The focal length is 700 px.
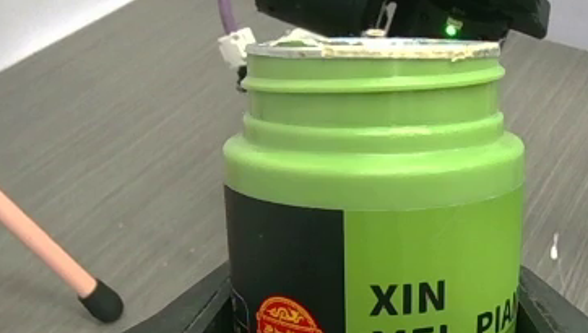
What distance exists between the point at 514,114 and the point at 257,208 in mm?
549

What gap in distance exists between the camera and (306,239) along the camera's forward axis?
0.10 m

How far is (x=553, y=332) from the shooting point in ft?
0.31

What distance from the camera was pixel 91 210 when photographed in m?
0.56

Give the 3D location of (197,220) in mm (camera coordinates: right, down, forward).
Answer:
(-70, 40, 536)

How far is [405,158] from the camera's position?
0.09 metres

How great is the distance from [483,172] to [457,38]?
0.794 feet

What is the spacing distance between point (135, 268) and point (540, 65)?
16.77 inches

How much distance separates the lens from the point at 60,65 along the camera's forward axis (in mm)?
737

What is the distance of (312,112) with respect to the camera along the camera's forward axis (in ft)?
0.32

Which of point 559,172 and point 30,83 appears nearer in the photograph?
point 559,172

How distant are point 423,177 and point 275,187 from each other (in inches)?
0.81

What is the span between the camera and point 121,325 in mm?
462

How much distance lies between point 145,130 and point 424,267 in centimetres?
56.1

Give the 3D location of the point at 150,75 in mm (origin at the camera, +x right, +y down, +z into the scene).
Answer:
(-136, -88, 709)

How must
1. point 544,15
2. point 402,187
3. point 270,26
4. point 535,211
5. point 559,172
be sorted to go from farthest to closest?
point 270,26 > point 559,172 > point 535,211 > point 544,15 > point 402,187

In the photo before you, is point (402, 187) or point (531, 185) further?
point (531, 185)

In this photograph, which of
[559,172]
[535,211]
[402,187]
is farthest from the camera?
[559,172]

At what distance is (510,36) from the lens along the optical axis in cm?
72.2

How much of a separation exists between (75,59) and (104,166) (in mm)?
196

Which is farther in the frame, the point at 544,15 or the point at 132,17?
the point at 132,17

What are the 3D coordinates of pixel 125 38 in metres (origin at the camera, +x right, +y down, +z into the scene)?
(-0.173, -0.134, 0.774)

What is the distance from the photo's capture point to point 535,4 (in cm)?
32.6
